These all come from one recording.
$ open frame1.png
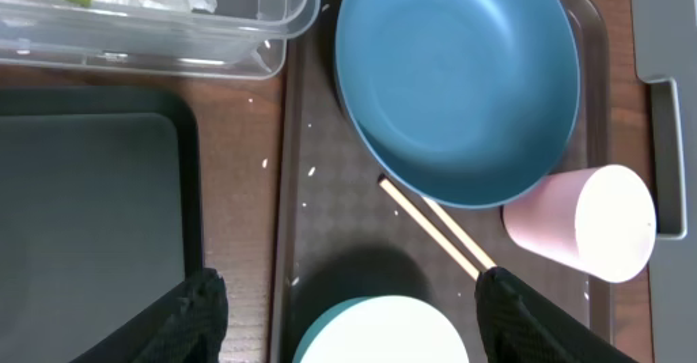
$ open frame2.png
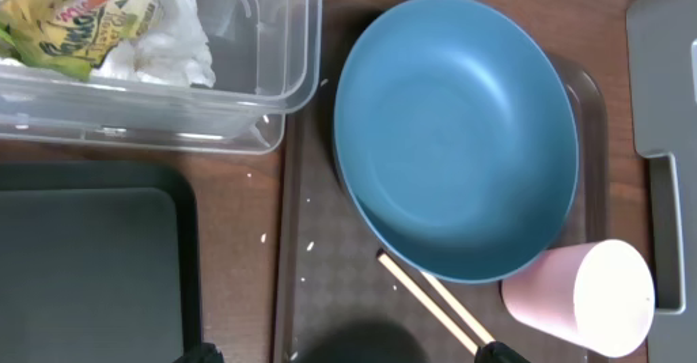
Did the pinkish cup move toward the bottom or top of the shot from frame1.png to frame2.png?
Bottom.
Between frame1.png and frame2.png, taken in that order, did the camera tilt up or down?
Up.
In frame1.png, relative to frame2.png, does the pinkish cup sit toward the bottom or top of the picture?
Top.
